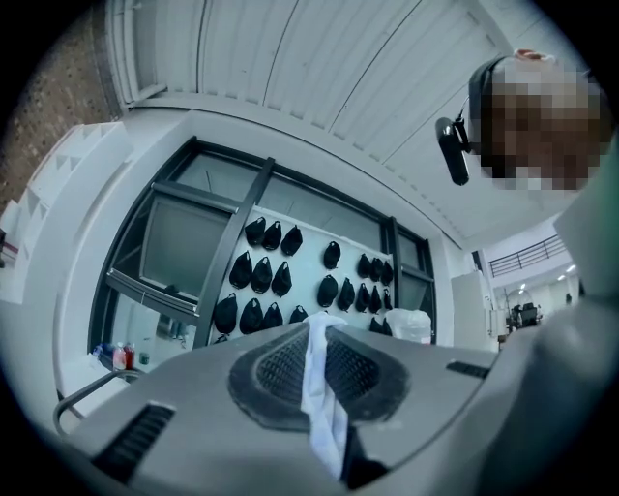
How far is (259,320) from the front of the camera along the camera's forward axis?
2.897 ft

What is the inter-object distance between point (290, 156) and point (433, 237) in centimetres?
247.4

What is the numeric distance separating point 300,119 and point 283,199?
851 millimetres

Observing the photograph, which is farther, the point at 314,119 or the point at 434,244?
the point at 434,244

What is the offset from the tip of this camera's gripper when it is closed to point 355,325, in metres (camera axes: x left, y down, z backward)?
(-0.384, 0.640, -1.095)

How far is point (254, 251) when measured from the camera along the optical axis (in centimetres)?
108.9

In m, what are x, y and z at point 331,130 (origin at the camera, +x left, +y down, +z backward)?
(-0.196, -1.227, -1.244)

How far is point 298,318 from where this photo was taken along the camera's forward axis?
971 mm

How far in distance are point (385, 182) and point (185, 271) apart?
85.13 inches

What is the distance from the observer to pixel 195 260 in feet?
3.231

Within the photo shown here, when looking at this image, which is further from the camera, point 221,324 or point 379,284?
point 379,284

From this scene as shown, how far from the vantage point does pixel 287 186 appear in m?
1.510

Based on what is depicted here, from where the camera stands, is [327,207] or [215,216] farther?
[327,207]

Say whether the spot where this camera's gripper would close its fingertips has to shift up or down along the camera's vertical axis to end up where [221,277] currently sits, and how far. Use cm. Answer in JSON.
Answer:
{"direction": "down", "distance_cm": 12.6}

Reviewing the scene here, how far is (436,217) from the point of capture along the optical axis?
6.054 ft

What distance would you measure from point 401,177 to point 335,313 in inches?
69.90

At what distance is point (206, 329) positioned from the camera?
0.700 m

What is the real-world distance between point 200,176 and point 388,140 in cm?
197.1

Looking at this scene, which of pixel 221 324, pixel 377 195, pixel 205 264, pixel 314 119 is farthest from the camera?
pixel 377 195

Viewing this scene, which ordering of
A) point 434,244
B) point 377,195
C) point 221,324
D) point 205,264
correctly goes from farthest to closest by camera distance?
point 434,244, point 377,195, point 205,264, point 221,324

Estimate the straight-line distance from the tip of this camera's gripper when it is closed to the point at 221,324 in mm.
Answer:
959

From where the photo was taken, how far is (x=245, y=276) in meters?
0.963

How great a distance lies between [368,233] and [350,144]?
3.531ft

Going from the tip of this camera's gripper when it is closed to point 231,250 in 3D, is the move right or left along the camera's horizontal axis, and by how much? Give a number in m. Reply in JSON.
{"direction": "left", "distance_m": 0.558}

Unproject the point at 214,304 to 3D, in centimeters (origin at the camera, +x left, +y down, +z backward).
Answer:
(60.7, 34.1, -77.2)

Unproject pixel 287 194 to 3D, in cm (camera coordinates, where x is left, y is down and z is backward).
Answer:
(25.9, -58.9, -147.6)

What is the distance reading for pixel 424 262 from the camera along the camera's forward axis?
2.052 metres
